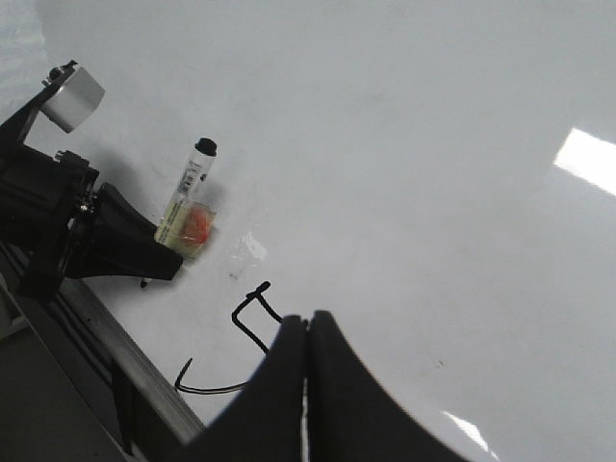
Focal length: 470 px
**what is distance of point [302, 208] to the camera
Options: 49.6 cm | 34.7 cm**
34.7 cm

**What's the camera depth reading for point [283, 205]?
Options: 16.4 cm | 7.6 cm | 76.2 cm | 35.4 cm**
35.4 cm

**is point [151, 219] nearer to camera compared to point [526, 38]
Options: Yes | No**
No

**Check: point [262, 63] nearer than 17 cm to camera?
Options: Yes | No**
No

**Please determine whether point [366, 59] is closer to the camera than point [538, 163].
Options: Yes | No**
No

